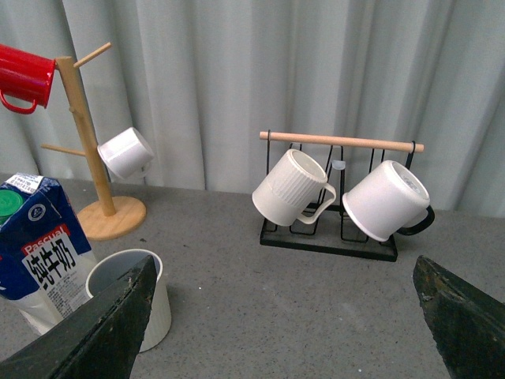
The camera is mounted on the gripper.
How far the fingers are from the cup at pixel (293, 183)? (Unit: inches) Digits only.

14.1

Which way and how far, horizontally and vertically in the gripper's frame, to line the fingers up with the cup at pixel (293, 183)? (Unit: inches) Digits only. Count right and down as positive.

(1.9, 5.7)

